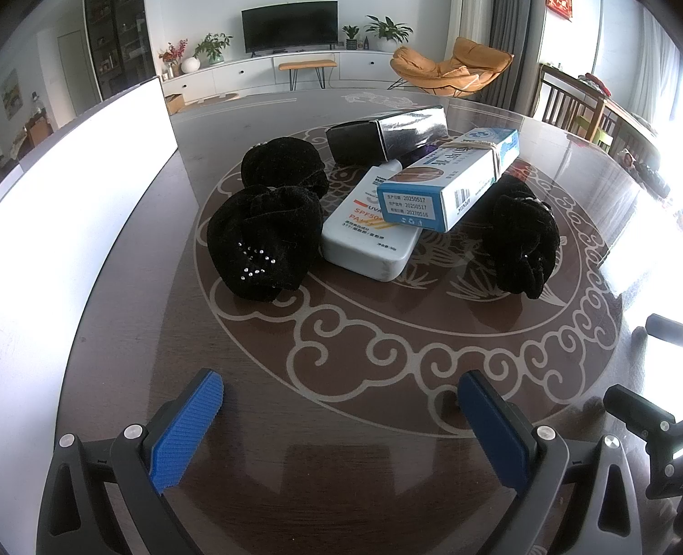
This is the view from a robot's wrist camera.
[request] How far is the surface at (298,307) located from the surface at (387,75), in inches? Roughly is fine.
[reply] About 102in.
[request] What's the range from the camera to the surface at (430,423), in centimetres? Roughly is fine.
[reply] About 9cm.
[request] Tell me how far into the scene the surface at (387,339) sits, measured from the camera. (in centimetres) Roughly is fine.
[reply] About 11cm.
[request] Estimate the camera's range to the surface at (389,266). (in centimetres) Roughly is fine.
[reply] About 12cm.
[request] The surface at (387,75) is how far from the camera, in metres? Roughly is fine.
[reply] About 1.97m.
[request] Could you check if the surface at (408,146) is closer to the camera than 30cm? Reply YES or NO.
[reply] YES.
